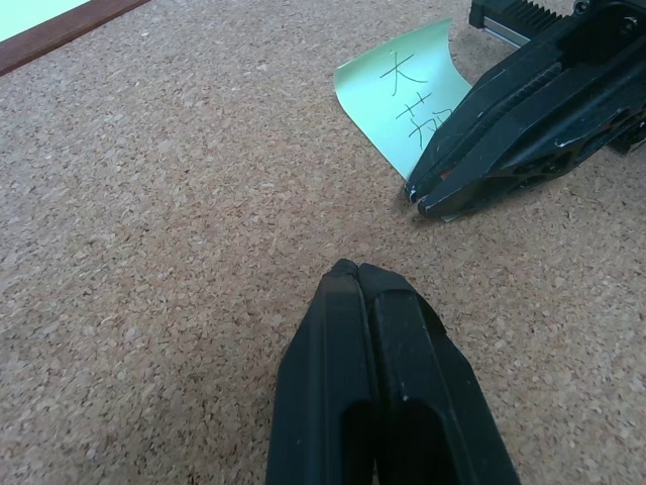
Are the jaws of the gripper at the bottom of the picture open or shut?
Shut
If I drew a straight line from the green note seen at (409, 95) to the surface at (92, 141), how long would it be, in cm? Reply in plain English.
Estimated: 11.4cm.
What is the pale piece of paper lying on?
The paper is on a speckled brown surface that looks like cork.
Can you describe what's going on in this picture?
Two black robot grippers are over a speckled brown, cork-like surface, one reaching up from the bottom edge and the other coming in from the right. The one on the right is at a pale green piece of paper with dark handwritten marks. A strip of dark reddish-brown edging crosses the top left corner, with a pale green area beyond it.
